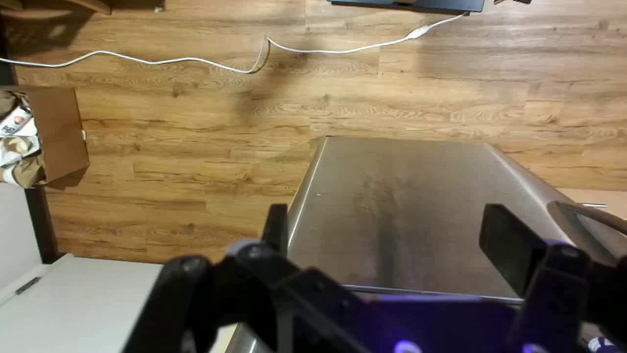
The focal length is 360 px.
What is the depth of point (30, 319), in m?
1.493
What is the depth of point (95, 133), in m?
1.654
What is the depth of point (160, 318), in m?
0.087
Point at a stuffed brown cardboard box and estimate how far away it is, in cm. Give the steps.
Pixel: (53, 104)
Opposite edges: (36, 86), (70, 173)
Size in the image = sqrt((70 - 36)**2 + (173 - 86)**2) = 93 px
Actual size ~ 37.8 cm
Distance from the camera = focal length * actual size / size in the image = 360 * 37.8 / 93 = 146.3 cm
